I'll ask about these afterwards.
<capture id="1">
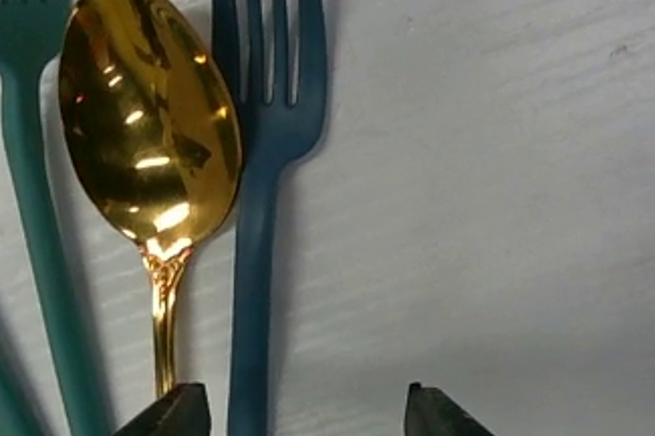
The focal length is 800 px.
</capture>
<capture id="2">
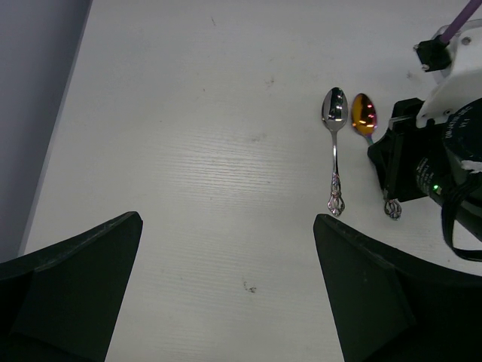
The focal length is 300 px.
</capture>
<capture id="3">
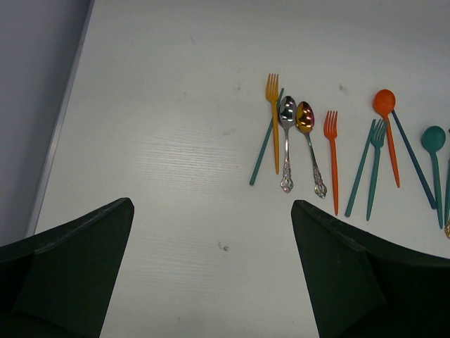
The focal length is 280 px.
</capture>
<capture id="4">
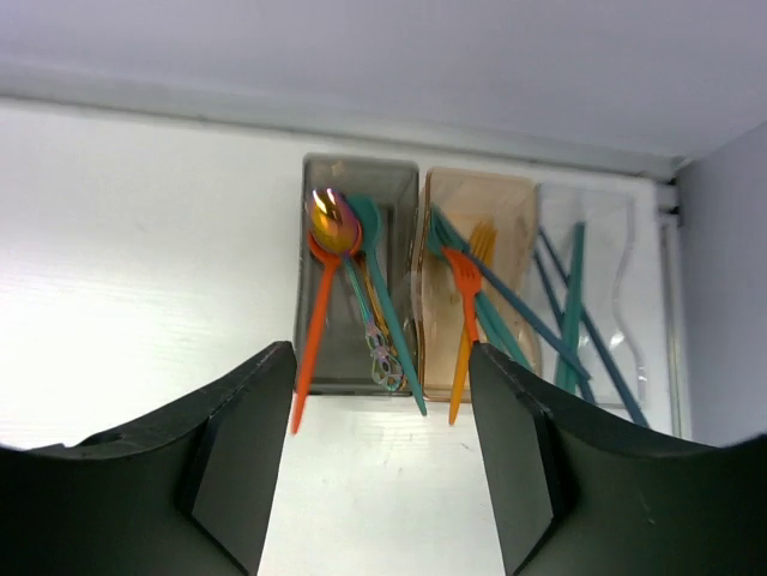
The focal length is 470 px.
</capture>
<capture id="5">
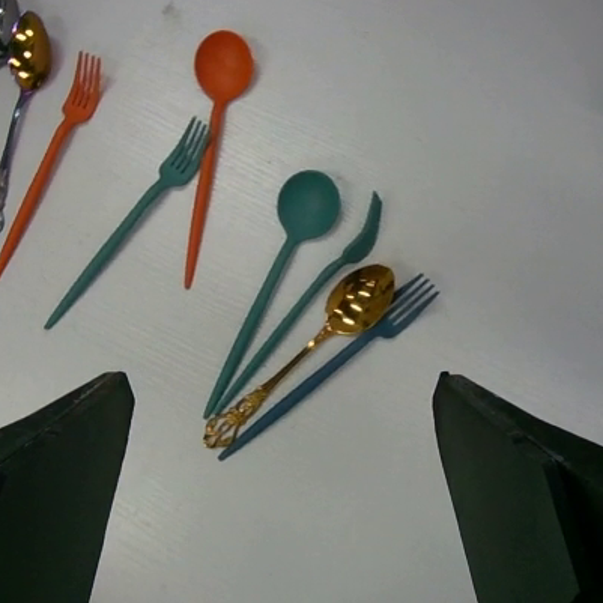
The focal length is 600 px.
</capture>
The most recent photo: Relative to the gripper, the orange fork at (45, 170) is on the left.
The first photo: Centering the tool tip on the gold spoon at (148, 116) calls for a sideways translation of 0.027 m to the left.
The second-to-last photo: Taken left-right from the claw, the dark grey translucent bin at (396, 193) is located 0.012 m to the right.
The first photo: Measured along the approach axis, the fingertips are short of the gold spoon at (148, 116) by 0.031 m.
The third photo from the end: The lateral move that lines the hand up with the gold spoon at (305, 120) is 0.143 m to the right.
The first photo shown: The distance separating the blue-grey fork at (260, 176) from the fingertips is 0.044 m.
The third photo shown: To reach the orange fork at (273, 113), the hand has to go right.
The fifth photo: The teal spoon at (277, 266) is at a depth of 0.389 m.
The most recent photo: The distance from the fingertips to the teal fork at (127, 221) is 0.284 m.
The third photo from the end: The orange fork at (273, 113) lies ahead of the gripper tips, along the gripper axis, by 0.299 m.
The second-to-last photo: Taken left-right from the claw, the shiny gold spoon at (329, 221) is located 0.039 m to the left.
